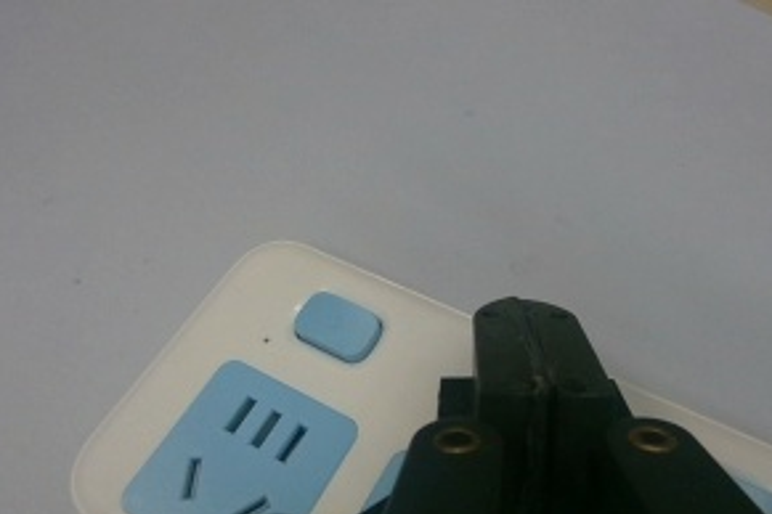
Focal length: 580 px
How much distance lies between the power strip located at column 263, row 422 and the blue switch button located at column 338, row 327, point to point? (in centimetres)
Estimated: 2.4 cm.
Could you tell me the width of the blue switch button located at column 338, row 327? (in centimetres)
That'd be about 1.1 cm.
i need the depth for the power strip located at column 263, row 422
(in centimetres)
11.2 cm.
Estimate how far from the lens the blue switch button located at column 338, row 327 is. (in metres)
0.120 m.
